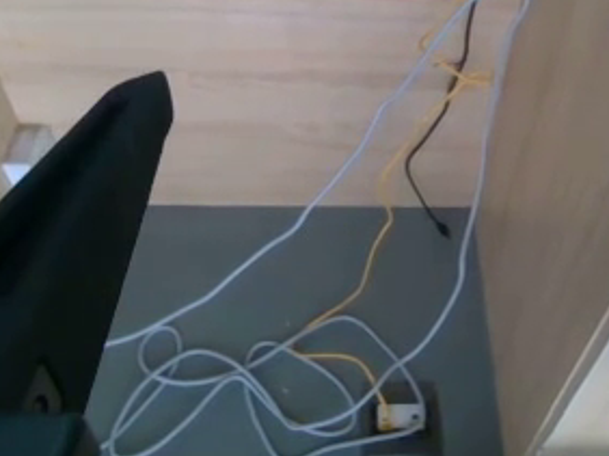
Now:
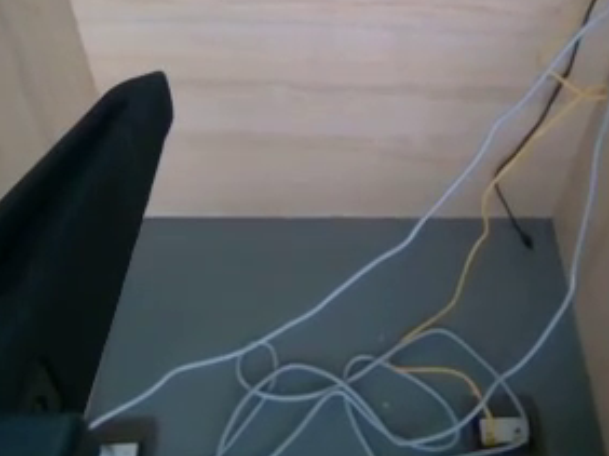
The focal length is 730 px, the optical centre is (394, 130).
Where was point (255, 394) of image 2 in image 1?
[155, 379]
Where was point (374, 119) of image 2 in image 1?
[278, 107]
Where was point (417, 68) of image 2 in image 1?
[313, 54]
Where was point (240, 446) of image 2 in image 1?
[134, 430]
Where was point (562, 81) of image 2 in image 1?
[453, 67]
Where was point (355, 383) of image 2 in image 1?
[255, 369]
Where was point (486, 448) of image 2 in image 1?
[382, 433]
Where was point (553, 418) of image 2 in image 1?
[451, 404]
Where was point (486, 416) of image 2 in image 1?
[381, 401]
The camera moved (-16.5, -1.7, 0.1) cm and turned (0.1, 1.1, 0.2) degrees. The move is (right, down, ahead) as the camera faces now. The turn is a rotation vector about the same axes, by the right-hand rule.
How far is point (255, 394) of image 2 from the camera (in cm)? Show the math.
Match in image 1: (155, 379)
Lens distortion: small
Without the rotation = (155, 379) rotated by (-0.1, -1.1, -0.2) degrees = (140, 383)
Shift in x = 140 − 255 = -115 px
Pixels from centre = 140 − 394 = -254 px
Depth = (focal length × move right − pixels from centre × move ahead) ÷ shift = (730 × (-16.5) − (-254) × 0.1) ÷ (-115) = (-12045 − (-25.4)) ÷ (-115) = -12019.6 ÷ (-115) = 104.5 cm
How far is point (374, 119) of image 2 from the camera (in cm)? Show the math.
Match in image 1: (278, 107)
Lens distortion: small
Without the rotation = (278, 107) rotated by (-0.1, -1.1, -0.2) degrees = (264, 109)
Shift in x = 264 − 374 = -110 px
Pixels from centre = 264 − 394 = -130 px
Depth = (focal length × move right − pixels from centre × move ahead) ÷ shift = (730 × (-16.5) − (-130) × 0.1) ÷ (-110) = (-12045 − (-13)) ÷ (-110) = -12032 ÷ (-110) = 109.4 cm
